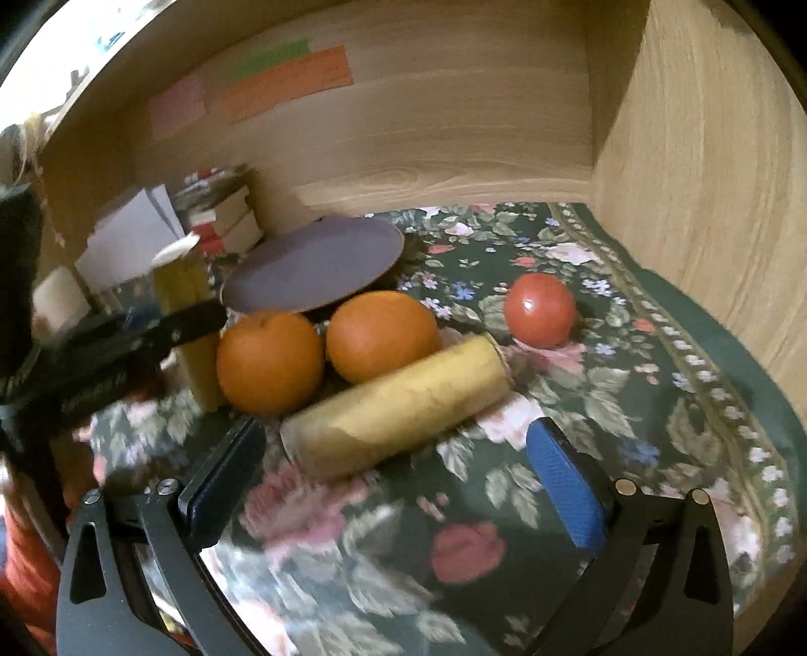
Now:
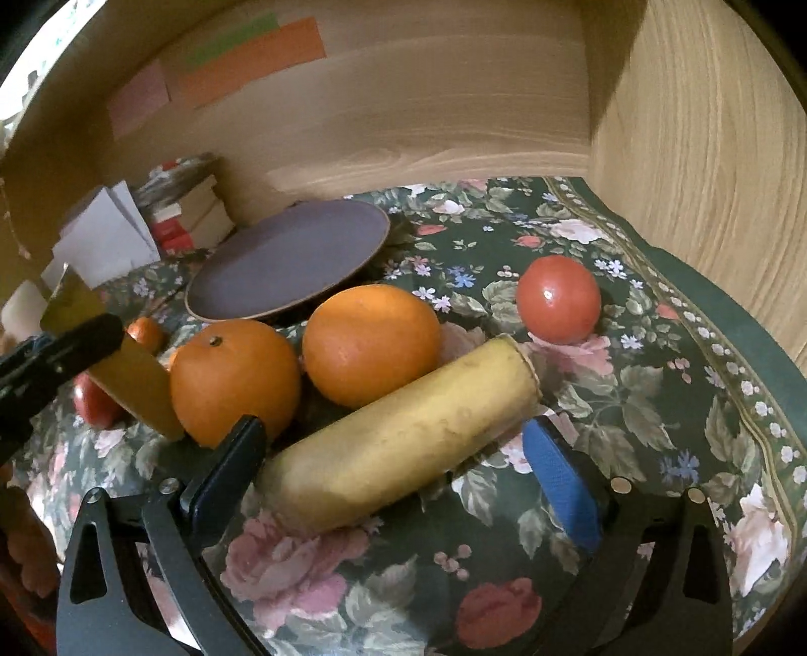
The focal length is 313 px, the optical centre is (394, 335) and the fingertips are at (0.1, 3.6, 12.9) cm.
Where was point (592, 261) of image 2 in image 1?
[580, 280]
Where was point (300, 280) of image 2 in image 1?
[322, 286]
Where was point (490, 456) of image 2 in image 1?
[469, 428]
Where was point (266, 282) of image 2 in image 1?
[292, 286]
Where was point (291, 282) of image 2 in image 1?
[315, 287]
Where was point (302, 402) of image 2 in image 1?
[322, 381]
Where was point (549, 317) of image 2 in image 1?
[529, 324]
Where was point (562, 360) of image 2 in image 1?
[539, 360]
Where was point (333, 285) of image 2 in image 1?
[352, 293]
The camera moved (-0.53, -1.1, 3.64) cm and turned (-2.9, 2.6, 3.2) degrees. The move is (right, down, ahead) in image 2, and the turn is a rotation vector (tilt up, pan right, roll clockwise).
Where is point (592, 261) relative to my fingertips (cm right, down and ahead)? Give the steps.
In image 1: (580, 280)
Lens distortion: too large to triangulate
Depth by eye ≈ 20.2 cm
Right of the camera ≈ 15.3 cm
Down from the camera ≈ -5.7 cm
From the fingertips = (right, down, depth) − fingertips = (15.3, -5.7, 20.2) − (0.1, 3.6, 12.9) = (15.2, -9.3, 7.3) cm
Between the fingers? no
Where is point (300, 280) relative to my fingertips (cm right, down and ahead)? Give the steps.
In image 1: (322, 286)
Lens distortion: small
With the camera's turn undone = (322, 286) rotated by (2.9, -2.6, -3.2) degrees = (303, 274)
Parallax in y = 274 − 280 = -6 px, too small to triangulate
Depth by eye ≈ 23.5 cm
Right of the camera ≈ -7.4 cm
Down from the camera ≈ -4.3 cm
From the fingertips = (right, down, depth) − fingertips = (-7.4, -4.3, 23.5) − (0.1, 3.6, 12.9) = (-7.5, -7.9, 10.6) cm
Between the fingers? no
